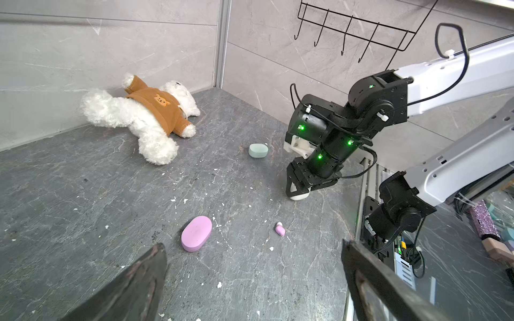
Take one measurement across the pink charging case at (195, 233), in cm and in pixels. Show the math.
Real span ≈ 4.4 cm
Edges: (187, 225), (205, 242)
Apparent span = √((205 − 187)² + (242 − 225)²) = 25 px
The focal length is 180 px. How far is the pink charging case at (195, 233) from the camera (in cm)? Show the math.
Depth = focal length × real span / apparent span = 180 × 4.4 / 25 = 31.7 cm
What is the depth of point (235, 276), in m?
0.308
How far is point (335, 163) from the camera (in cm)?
34.2
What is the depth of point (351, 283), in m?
0.084
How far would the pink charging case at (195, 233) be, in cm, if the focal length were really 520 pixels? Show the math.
Depth = focal length × real span / apparent span = 520 × 4.4 / 25 = 91.5 cm
